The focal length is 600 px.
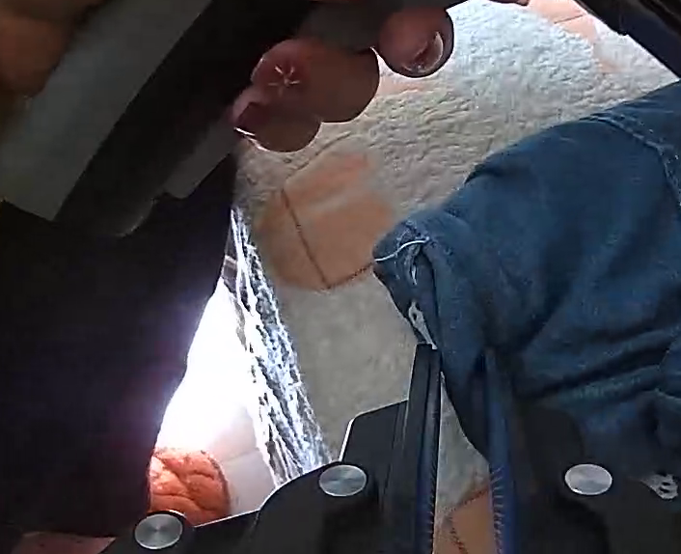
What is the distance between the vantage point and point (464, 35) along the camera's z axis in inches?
8.42

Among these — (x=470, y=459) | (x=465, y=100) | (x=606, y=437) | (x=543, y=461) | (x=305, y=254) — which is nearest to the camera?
(x=543, y=461)

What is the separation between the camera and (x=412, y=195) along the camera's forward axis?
0.169m

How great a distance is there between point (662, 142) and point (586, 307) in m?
0.045

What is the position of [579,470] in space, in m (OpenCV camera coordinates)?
(0.032, 0.028, 0.074)

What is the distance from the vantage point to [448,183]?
169 millimetres

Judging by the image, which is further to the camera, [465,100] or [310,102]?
[465,100]

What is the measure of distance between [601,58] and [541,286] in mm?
129

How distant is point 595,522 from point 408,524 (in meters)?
0.024

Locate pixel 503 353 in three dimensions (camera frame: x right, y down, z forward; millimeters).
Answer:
(31, 15, 112)

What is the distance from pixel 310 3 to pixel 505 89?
0.109m

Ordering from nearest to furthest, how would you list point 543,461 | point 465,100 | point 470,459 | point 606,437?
1. point 543,461
2. point 606,437
3. point 470,459
4. point 465,100

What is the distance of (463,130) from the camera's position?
18.1cm

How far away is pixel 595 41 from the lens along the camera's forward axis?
201mm

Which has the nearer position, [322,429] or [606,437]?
[606,437]

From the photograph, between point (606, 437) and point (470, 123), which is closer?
point (606, 437)

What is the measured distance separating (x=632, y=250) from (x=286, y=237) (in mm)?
99

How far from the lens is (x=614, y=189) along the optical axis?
116 millimetres

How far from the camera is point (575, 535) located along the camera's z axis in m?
0.067

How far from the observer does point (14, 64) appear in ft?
0.323

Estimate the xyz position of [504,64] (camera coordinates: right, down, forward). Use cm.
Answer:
(5.8, -7.7, 19.9)

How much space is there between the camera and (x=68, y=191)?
117 millimetres

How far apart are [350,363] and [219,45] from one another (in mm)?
81
